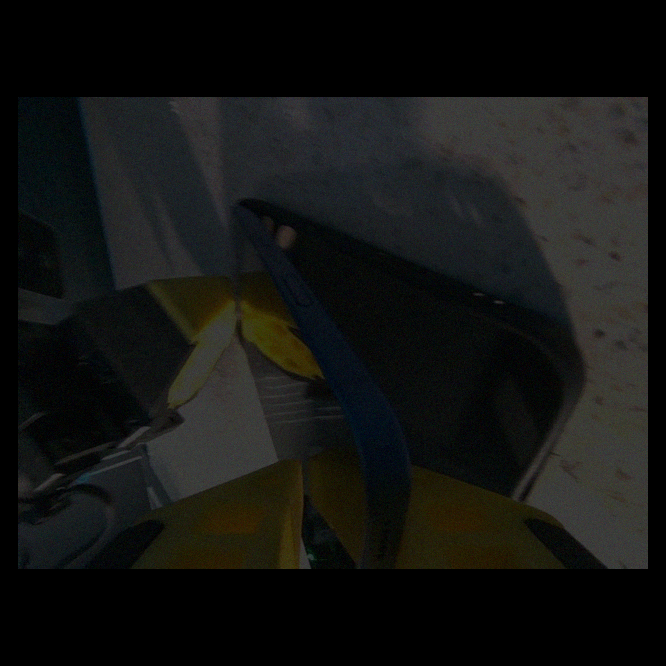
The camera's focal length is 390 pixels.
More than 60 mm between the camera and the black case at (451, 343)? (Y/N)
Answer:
Y
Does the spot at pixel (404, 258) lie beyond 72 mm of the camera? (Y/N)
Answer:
Y
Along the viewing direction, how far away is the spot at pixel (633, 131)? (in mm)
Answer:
It's roughly 67 mm from the lens.
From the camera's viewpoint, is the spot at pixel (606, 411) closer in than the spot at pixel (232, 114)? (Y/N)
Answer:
Y
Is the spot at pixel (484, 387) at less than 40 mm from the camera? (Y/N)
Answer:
N
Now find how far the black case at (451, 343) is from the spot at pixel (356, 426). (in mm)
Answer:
I get 46 mm.
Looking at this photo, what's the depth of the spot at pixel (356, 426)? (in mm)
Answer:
The depth is 65 mm.
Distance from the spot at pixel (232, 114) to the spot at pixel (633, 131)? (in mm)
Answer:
Around 163 mm.
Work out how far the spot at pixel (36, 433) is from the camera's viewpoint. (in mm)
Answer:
Roughly 142 mm from the viewpoint.
